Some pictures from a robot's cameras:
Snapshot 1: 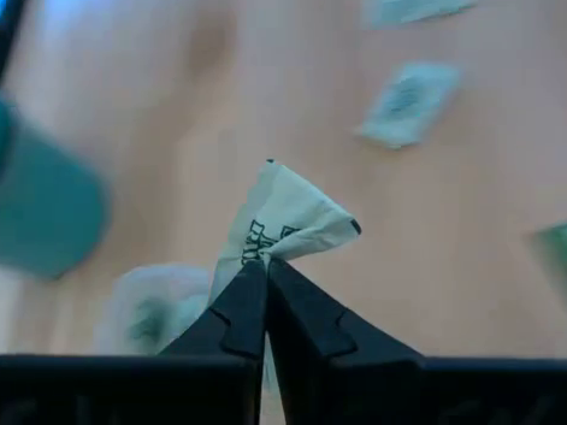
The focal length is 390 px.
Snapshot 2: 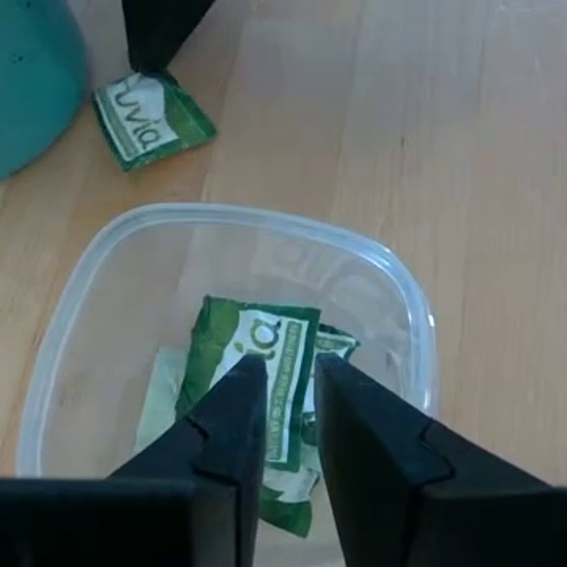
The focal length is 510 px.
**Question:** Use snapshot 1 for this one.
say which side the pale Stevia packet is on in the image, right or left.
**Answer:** right

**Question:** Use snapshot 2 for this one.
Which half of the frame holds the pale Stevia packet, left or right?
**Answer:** left

